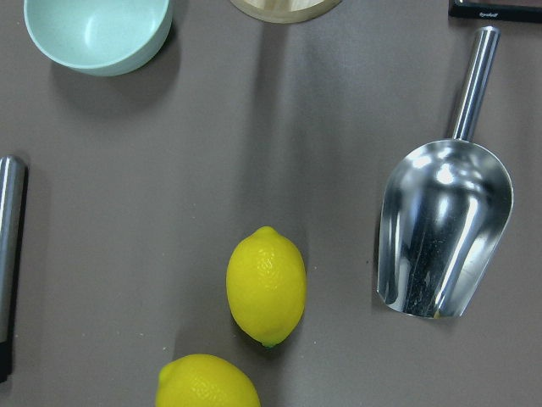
> Compared with the smooth yellow lemon at pixel (266, 277), is the metal scoop at pixel (449, 197) on the right or the left in the picture?
right
> For moving the smooth yellow lemon at pixel (266, 277) to the metal scoop at pixel (449, 197), state the direction in the image: up or down.
up
> Is the smooth yellow lemon at pixel (266, 277) narrow enough for the robot's fingers, which open to 30 mm?
no
